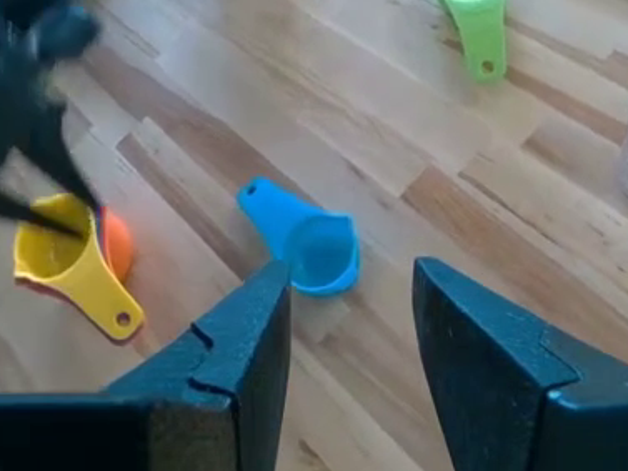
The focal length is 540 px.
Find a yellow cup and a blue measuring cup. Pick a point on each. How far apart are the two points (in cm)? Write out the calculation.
Yellow cup: pixel (65, 268), depth ≈ 43.0 cm
Blue measuring cup: pixel (309, 235), depth ≈ 41.0 cm
Gap in the image plane ≈ 19.7 cm
Depth gap = 43.0 - 41.0 = 2.0 cm
Total distance = √(gap in the image plane² + depth gap²) = √(19.7² + 2.0²) = 19.8 cm
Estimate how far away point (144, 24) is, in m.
0.583
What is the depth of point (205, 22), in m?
0.560
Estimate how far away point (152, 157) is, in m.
0.508
